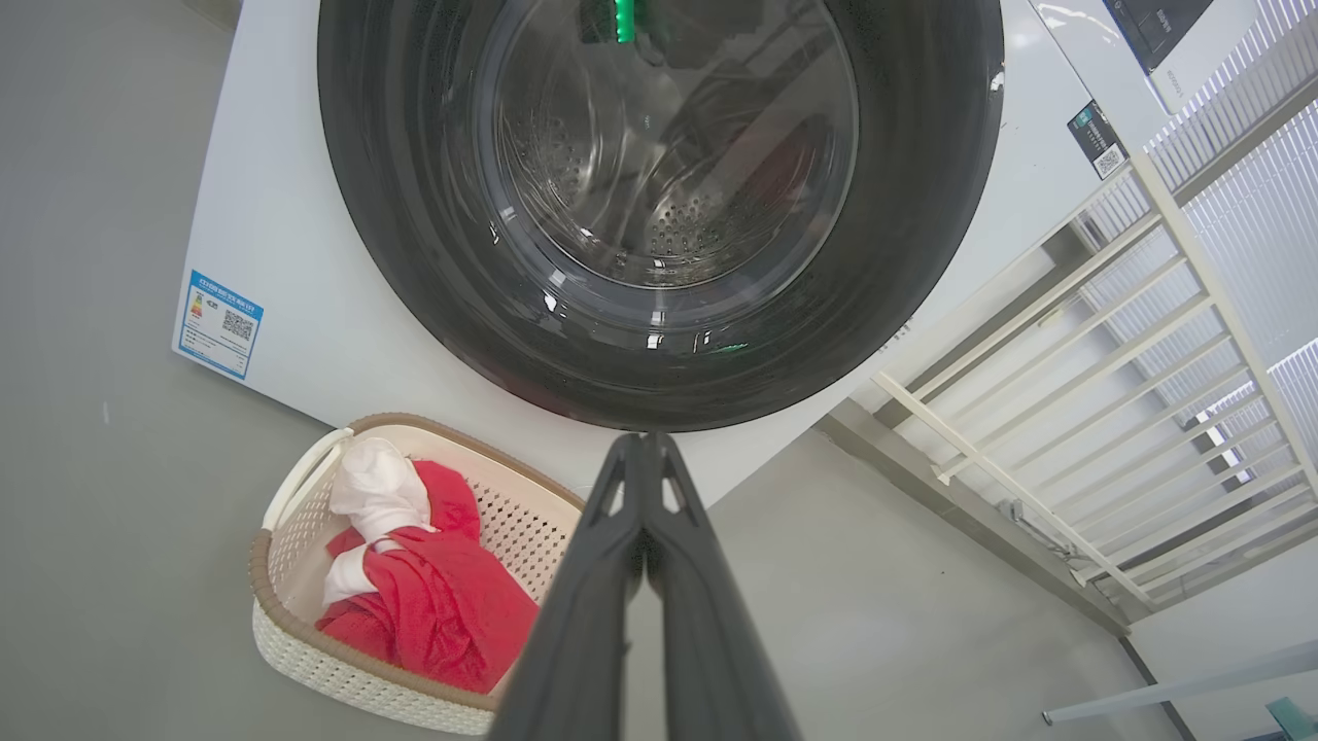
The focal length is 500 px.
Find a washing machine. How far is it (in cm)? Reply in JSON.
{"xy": [583, 219], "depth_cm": 47.0}
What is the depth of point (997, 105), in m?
0.34
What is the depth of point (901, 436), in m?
1.96
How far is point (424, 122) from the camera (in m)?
0.37
